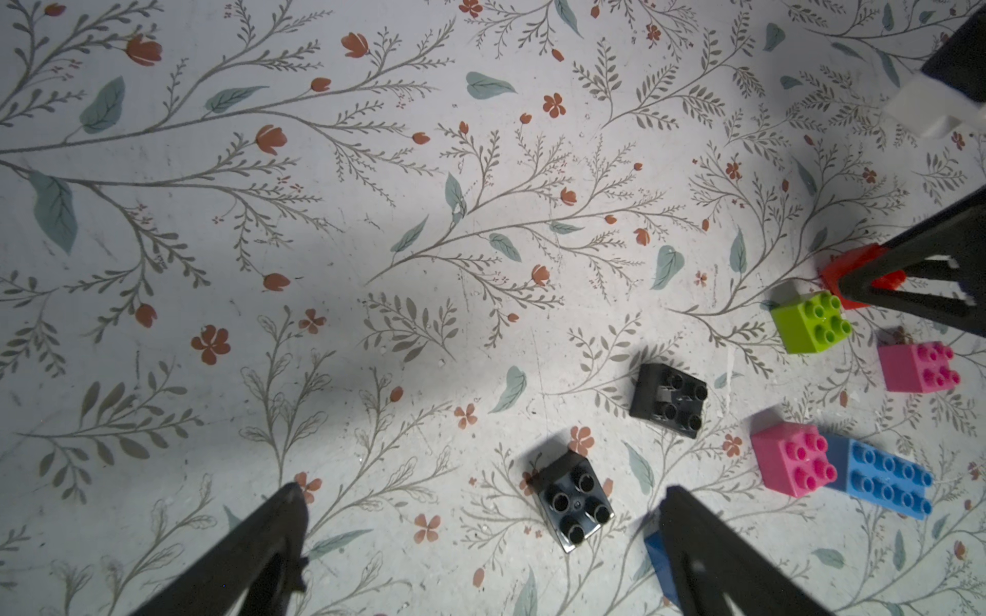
With pixel x growing to the right, is the long blue brick @ (878, 478)'s x-coordinate larger or smaller than the gripper's in the camera image?
A) larger B) smaller
A
Should the camera swing right or left to carry the long blue brick @ (878, 478) away from the centre of the view?
A) right B) left
B
